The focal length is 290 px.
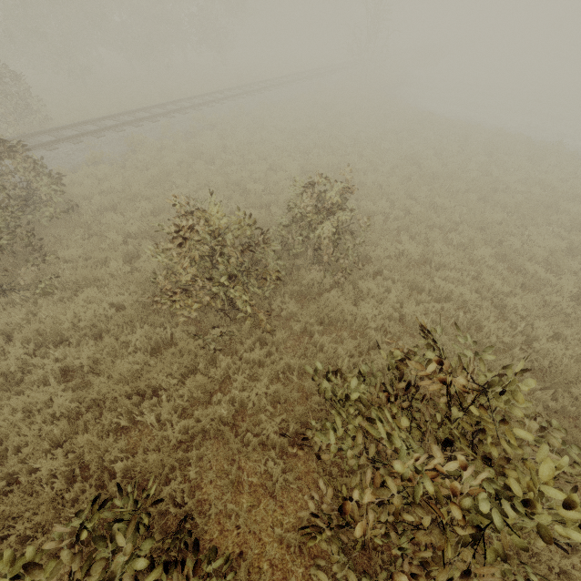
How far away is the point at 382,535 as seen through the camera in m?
2.50

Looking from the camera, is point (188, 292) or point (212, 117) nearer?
point (188, 292)

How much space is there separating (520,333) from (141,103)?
21942 millimetres

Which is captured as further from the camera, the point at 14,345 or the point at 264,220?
the point at 264,220

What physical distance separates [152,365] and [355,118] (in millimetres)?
18499

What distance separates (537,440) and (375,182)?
10608mm

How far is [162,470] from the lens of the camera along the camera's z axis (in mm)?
4192

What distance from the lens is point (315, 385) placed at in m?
5.33

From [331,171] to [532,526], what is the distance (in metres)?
12.2

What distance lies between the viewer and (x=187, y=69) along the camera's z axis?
27087mm

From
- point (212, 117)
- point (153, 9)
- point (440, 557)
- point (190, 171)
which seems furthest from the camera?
point (153, 9)

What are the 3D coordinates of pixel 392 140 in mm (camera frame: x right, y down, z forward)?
(5149, -7603, 14779)

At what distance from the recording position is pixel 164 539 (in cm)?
387

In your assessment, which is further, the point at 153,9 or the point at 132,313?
the point at 153,9

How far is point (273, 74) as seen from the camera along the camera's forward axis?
2593 centimetres

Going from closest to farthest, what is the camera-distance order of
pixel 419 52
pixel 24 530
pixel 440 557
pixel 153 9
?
pixel 440 557 < pixel 24 530 < pixel 153 9 < pixel 419 52

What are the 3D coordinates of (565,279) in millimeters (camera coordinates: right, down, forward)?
(7147, -299, 7587)

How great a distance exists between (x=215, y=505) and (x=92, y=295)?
497 centimetres

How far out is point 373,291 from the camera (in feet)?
21.7

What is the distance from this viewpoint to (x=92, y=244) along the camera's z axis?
8.10 metres

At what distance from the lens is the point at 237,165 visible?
41.0 ft
